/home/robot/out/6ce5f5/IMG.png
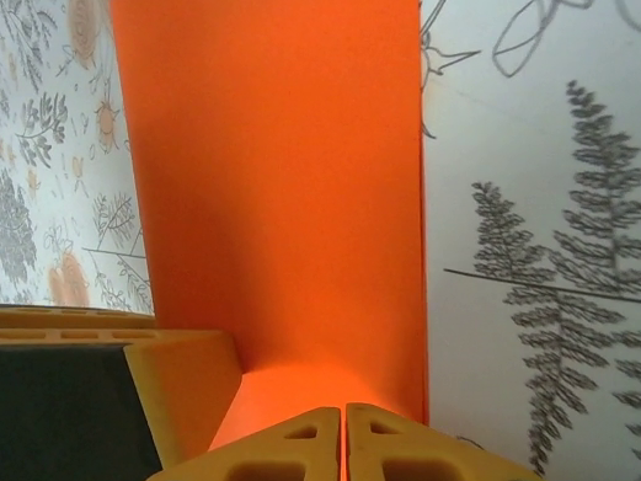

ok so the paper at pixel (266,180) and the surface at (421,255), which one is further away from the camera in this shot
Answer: paper at pixel (266,180)
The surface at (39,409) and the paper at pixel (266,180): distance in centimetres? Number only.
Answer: 6.6
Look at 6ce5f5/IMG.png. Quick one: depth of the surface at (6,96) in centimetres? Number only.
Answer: 29.9
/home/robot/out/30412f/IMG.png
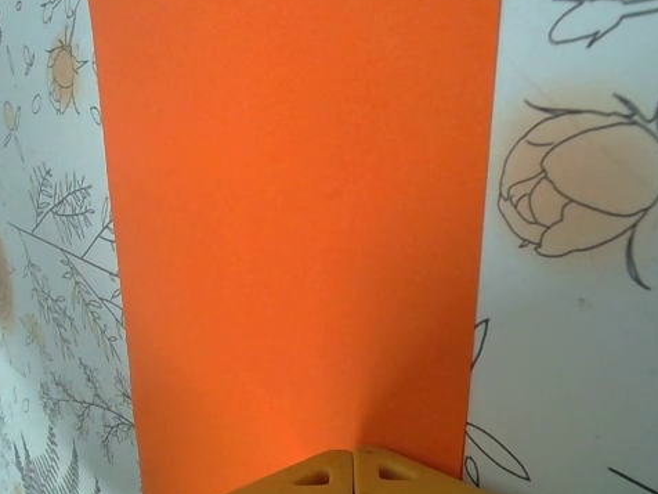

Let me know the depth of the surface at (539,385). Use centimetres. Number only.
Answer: 6.7
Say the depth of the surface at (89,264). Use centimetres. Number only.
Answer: 16.0
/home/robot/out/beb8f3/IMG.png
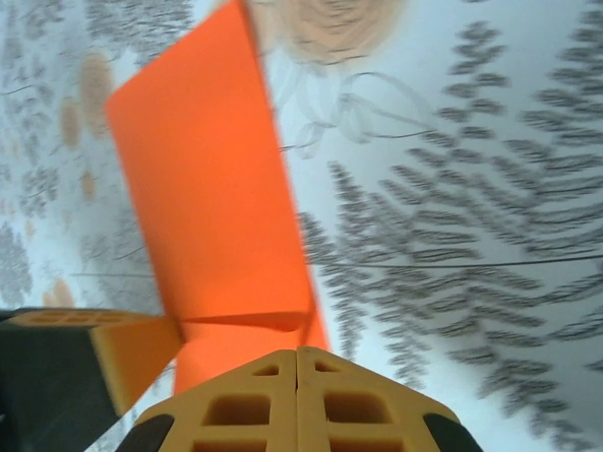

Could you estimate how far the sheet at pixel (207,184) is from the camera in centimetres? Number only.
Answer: 14.7
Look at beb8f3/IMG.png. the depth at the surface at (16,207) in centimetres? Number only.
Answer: 33.0
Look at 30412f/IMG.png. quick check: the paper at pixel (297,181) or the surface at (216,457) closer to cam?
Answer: paper at pixel (297,181)
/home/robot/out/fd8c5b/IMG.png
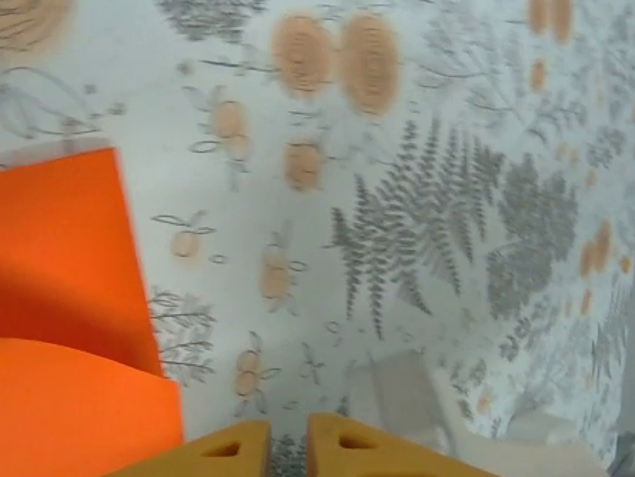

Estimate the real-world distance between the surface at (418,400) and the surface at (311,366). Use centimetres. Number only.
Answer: 8.5
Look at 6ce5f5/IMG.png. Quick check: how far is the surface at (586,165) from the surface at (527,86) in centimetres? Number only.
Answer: 1.4
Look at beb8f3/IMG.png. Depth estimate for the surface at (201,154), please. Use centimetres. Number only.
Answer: 14.7
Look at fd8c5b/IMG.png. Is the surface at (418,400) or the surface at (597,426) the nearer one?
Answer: surface at (418,400)
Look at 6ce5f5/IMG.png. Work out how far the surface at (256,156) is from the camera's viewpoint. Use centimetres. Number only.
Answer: 11.7
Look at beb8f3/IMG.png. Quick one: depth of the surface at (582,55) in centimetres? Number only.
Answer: 7.0
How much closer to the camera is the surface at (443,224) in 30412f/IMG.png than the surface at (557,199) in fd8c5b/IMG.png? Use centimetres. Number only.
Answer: 33.7
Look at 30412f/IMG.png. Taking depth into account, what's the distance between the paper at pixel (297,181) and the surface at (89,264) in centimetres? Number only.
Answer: 9.5
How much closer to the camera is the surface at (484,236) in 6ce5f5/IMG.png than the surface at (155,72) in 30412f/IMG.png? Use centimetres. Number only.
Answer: 4.0
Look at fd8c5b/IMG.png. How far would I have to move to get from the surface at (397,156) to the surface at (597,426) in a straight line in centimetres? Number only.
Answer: 44.4
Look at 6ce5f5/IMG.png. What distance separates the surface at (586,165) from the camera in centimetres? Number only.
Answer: 6.4
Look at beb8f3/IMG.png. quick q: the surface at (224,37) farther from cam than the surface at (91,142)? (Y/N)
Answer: N
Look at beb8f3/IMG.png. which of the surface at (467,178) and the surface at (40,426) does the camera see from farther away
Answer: surface at (40,426)
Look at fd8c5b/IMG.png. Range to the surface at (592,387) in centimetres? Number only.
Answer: 53.7
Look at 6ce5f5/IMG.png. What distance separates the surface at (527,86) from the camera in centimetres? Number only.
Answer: 6.8
